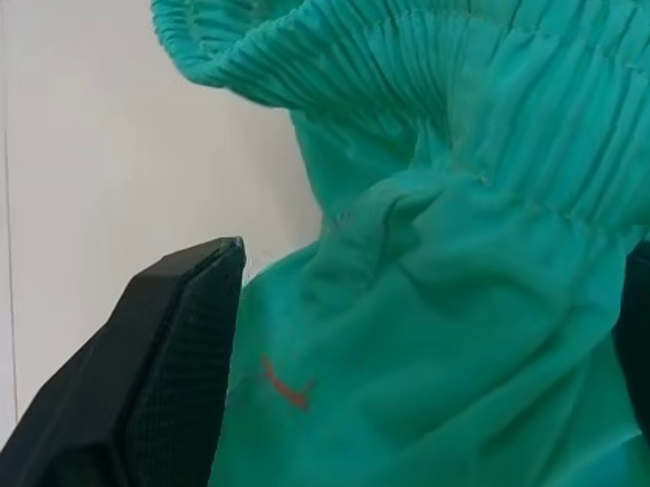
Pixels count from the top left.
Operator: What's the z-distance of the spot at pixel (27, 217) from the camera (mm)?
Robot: Estimated at 319 millimetres.
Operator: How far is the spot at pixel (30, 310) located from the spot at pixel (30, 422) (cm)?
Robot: Roughly 24.3 centimetres in a straight line.
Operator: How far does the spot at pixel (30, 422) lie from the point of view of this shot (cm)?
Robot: Around 6.6 centimetres.
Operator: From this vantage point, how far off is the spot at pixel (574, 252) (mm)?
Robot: It's roughly 78 millimetres from the lens.
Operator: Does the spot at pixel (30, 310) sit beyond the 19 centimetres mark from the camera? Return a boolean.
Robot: True
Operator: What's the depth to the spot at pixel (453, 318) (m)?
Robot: 0.084 metres.
